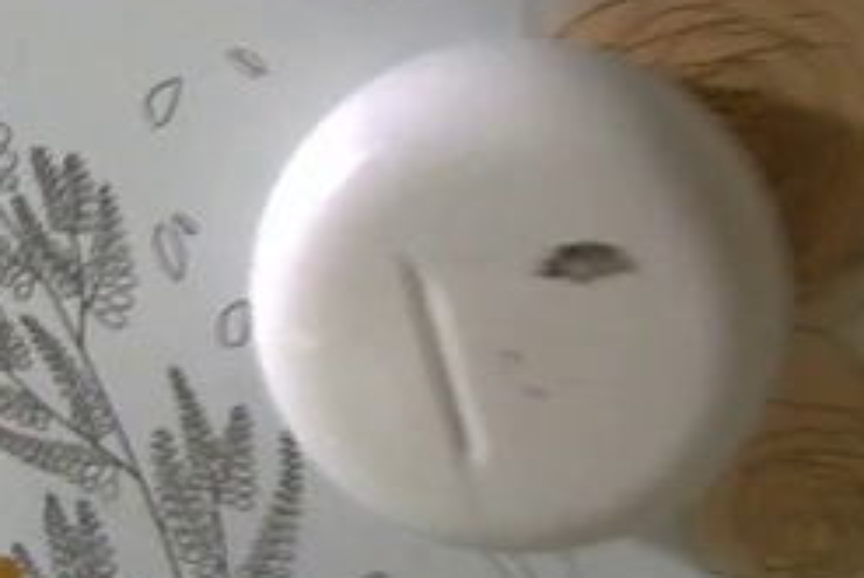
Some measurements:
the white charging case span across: 49 millimetres.
